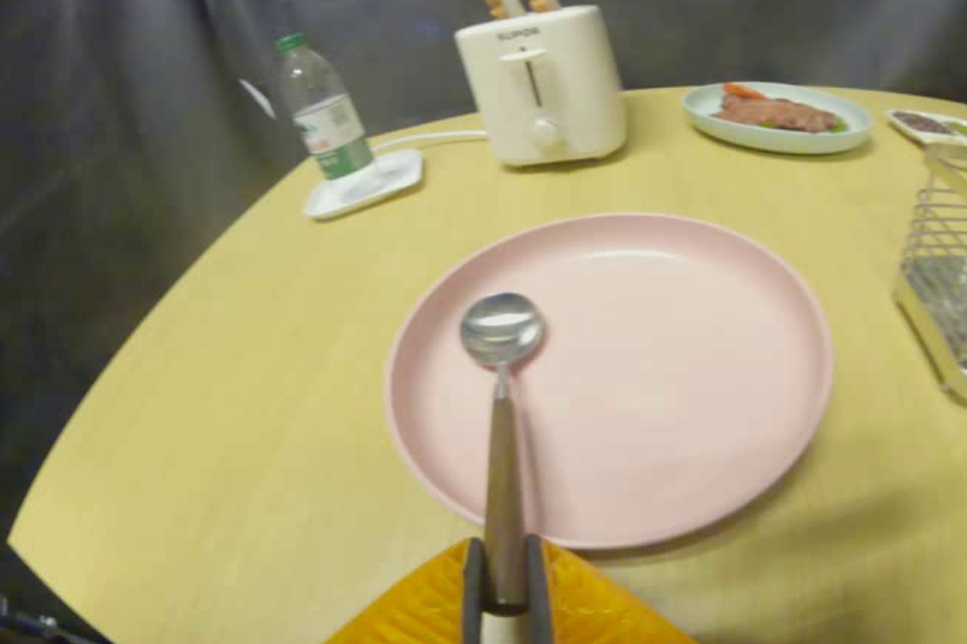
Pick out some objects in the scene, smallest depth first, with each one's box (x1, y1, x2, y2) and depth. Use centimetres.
pink plate: [387, 214, 833, 549]; 22.7 cm
white toaster: [455, 6, 626, 167]; 36.2 cm
meat: [714, 85, 844, 132]; 36.3 cm
green plastic bottle: [277, 33, 373, 180]; 41.9 cm
small white dish: [683, 82, 872, 155]; 46.1 cm
white coaster: [303, 149, 423, 220]; 53.6 cm

